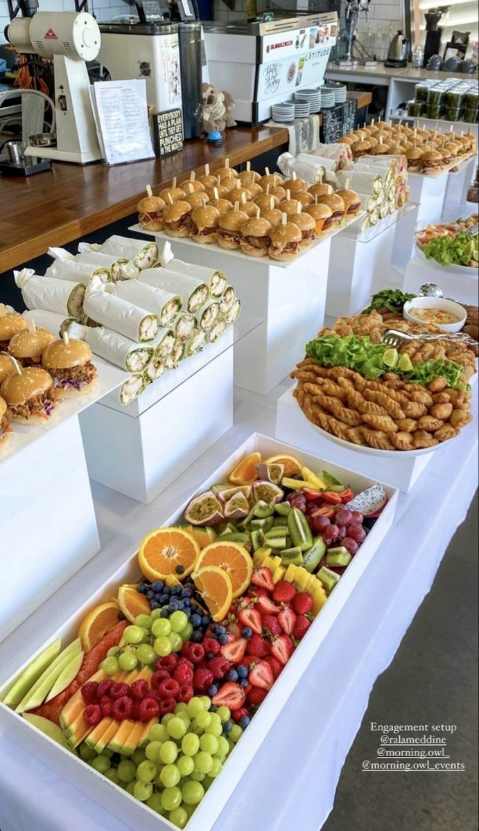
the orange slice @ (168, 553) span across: 2.9 in.
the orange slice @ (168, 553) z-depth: 46.3 in.
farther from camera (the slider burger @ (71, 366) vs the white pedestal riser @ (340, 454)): The white pedestal riser.
